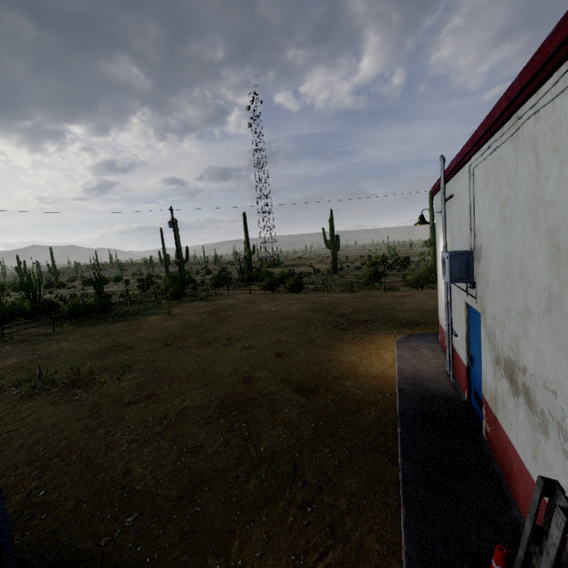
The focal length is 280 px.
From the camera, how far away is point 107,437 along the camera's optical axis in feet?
19.6

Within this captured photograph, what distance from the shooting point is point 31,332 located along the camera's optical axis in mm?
17156

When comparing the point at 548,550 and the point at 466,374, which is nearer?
the point at 548,550

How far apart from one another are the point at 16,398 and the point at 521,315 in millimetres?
12014

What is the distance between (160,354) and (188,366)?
7.21ft

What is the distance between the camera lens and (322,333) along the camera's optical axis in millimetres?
11820

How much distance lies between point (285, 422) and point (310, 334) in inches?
239

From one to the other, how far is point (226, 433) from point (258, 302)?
54.3 ft

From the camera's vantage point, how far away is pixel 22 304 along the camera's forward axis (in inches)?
842

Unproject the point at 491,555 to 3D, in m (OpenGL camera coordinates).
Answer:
(2.29, -3.00, -3.14)

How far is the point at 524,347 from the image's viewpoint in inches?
126

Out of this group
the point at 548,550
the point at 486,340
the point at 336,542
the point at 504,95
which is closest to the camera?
the point at 548,550

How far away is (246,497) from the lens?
4215 mm

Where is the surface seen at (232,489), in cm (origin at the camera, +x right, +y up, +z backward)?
(-79, -317, -439)

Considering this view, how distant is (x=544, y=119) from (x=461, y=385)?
5795mm

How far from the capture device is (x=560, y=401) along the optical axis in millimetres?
2543

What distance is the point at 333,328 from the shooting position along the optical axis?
1236 centimetres

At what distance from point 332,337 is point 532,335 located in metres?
8.28

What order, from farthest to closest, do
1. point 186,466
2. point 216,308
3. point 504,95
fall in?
point 216,308 → point 186,466 → point 504,95

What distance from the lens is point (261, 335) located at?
12344 mm

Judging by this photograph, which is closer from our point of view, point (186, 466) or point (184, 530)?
point (184, 530)

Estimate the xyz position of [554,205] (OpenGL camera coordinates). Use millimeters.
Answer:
(2360, 686, -2480)

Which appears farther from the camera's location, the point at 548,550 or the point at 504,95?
the point at 504,95
